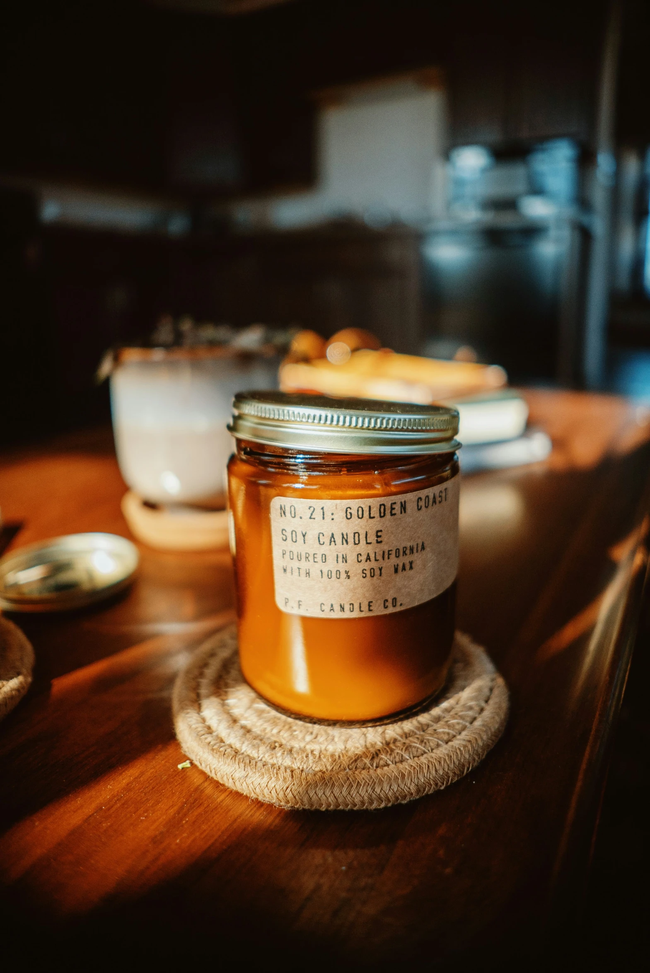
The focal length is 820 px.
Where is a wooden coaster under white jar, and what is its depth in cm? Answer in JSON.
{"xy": [175, 525], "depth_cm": 42.4}
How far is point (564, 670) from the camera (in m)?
0.303
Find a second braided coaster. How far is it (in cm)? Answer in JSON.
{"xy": [334, 749], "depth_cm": 25.3}
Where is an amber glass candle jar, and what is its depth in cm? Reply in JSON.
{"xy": [344, 553], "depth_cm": 24.5}
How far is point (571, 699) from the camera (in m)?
0.286
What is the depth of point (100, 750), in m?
0.269
